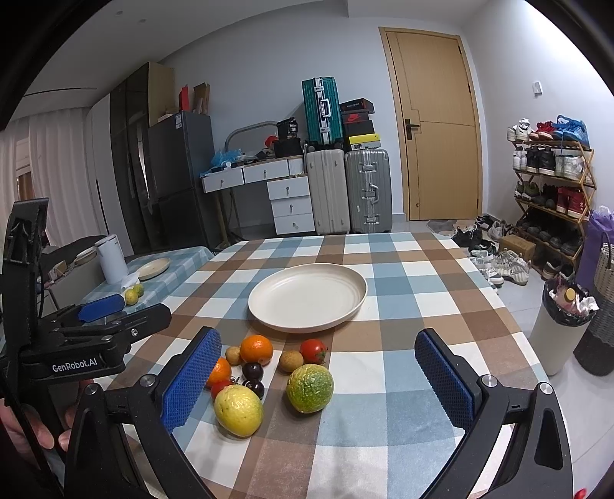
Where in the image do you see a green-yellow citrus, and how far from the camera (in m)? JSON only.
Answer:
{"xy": [310, 388], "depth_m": 0.194}

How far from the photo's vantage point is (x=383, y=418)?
7.46 inches

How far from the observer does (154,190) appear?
81.62 inches

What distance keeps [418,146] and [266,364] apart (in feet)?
8.244

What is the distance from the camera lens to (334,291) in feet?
1.363

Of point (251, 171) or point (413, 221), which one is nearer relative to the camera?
point (251, 171)

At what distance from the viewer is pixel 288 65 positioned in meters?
1.799

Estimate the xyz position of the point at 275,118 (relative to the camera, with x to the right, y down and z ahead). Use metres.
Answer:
(-0.437, -1.537, 2.083)

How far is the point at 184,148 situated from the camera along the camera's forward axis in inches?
69.29

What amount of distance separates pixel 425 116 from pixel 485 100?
0.841 metres

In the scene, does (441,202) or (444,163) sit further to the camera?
(441,202)

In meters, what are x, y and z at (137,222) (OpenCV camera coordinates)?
(-2.252, -0.544, 2.269)

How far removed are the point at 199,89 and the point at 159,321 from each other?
2994 mm

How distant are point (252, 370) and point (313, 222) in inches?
72.45

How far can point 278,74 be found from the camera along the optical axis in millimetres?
1854

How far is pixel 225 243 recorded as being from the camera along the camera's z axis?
7.742ft

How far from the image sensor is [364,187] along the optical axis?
1.795 meters

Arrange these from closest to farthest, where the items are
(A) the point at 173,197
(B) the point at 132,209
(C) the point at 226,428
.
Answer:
(C) the point at 226,428 < (A) the point at 173,197 < (B) the point at 132,209
